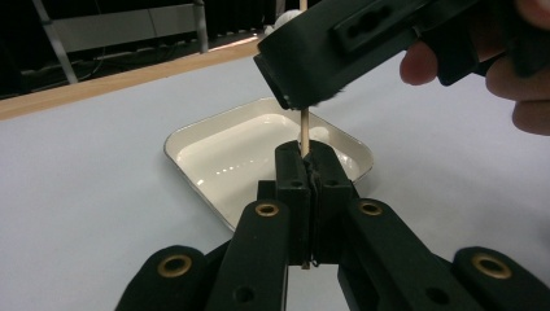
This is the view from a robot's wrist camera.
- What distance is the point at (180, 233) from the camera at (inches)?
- Estimated at 8.1 in.
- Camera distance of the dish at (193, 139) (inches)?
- About 11.0 in from the camera.
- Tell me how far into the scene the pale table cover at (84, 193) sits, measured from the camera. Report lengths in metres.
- Around 0.231 m.
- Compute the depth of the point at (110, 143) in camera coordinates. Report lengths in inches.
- That's 11.1 in.
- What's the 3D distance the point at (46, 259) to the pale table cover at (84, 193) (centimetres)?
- Estimated: 5.9 cm.
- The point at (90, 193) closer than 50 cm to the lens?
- yes
